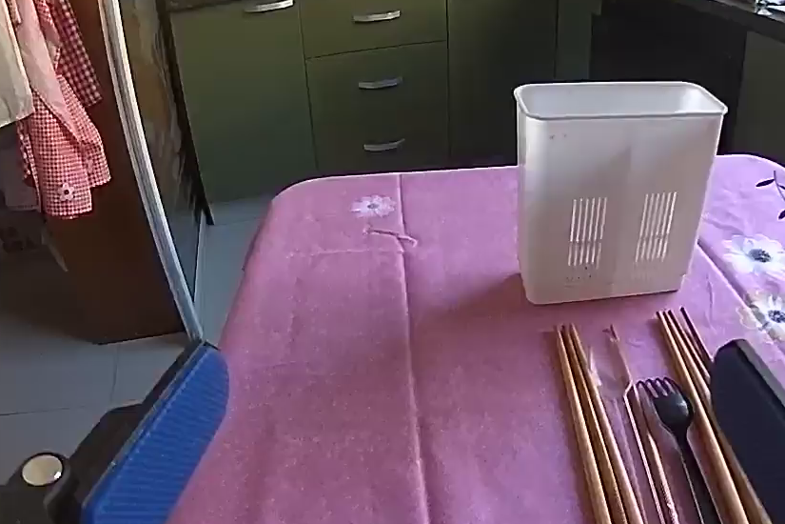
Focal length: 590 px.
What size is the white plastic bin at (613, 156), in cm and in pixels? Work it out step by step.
Physical size ≈ 16.1 cm
Opposite edges: (620, 83), (624, 294)
Size in the image = √((624 - 620)² + (294 - 83)²) = 211 px
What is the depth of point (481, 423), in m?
0.340
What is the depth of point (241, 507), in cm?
27.9
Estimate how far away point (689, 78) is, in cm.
134.9
